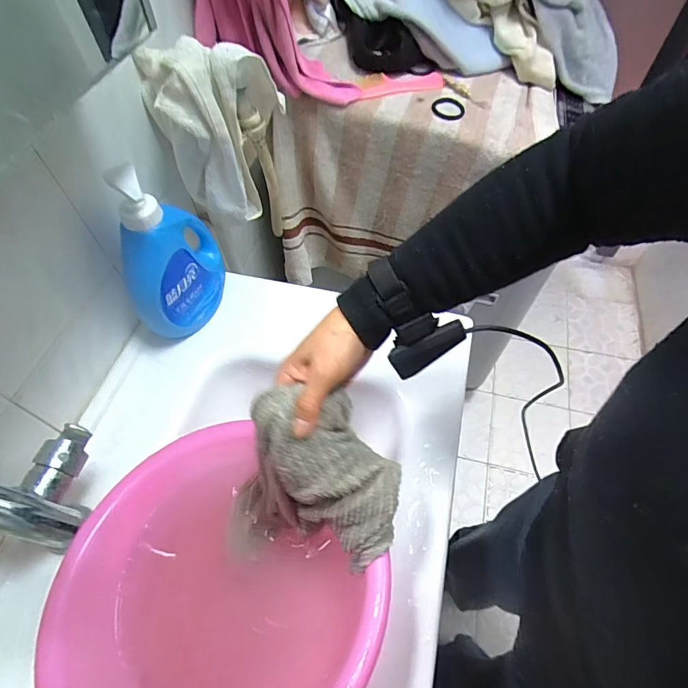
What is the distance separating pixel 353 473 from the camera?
1.282 ft

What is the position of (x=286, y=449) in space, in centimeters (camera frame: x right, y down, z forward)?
(-5.1, 9.3, 36.9)

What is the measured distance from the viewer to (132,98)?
0.521m

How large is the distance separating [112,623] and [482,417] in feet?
3.939

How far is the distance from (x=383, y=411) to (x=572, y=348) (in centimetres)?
127.5

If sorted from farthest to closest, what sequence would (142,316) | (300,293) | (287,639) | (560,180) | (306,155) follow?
(306,155) → (300,293) → (142,316) → (287,639) → (560,180)

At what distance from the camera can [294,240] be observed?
0.857 meters

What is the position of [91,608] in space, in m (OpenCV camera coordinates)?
(-0.254, 0.267, 0.424)

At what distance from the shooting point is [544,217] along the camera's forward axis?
0.311 metres

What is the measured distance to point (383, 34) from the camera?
2.366ft

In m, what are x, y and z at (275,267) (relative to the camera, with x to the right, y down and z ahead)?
(-0.142, -0.159, 0.874)

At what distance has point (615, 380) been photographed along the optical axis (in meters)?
1.496

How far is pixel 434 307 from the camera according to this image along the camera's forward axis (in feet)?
1.206

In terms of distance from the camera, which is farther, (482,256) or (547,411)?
(547,411)

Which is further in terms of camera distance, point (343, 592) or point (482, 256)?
point (343, 592)

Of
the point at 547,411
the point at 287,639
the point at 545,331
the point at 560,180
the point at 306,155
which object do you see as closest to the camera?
the point at 560,180

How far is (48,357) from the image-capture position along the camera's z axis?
1.647 ft

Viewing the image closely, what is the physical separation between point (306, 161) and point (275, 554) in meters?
0.647

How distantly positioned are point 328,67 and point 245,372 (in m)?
0.522

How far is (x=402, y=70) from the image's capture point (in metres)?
0.753

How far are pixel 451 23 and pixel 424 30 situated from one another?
0.187ft

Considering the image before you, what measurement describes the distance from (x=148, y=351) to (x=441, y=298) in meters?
0.442

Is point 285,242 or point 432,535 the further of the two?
point 285,242
